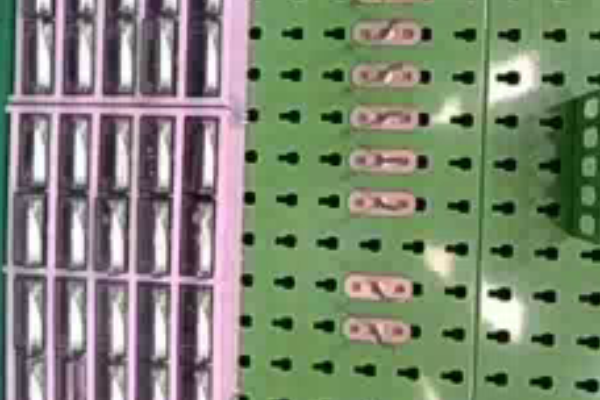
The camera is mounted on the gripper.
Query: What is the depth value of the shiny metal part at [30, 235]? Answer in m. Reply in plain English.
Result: It's about 0.556 meters away.
